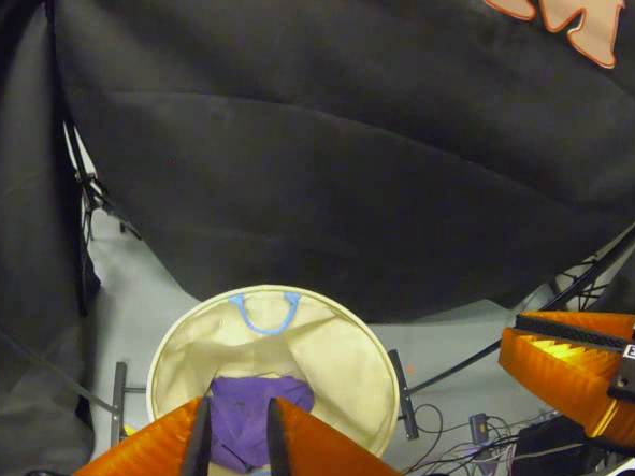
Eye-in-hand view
Is pixel column 475, row 279 nearer the camera than pixel column 88, row 321 is?
nope
Which is the closer of the two, pixel column 102, row 26 or pixel column 181, row 228?
pixel column 102, row 26
In this picture, how far from the camera is pixel column 486, row 375 in centimetres? Round it. Leave out the unit.
75
What depth would a depth sensor at the camera report for pixel column 183, row 201 in centimetres? Round it. Leave out the unit.
49
